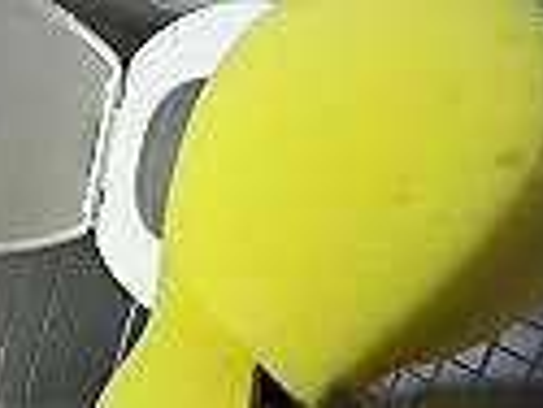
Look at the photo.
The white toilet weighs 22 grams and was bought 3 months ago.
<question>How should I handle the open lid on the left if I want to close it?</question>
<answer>Swing it gently on its hinge</answer>
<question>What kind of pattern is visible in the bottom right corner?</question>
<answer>A crisscross grid of dark lines</answer>
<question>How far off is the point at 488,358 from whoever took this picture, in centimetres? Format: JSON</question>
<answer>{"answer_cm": 60.7}</answer>
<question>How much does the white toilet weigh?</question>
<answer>22 grams</answer>
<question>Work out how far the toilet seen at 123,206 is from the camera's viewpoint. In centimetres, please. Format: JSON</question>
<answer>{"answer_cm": 52.9}</answer>
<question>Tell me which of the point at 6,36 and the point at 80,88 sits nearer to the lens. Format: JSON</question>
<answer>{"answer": "point at 6,36"}</answer>
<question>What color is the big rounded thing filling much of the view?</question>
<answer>Bright yellow</answer>
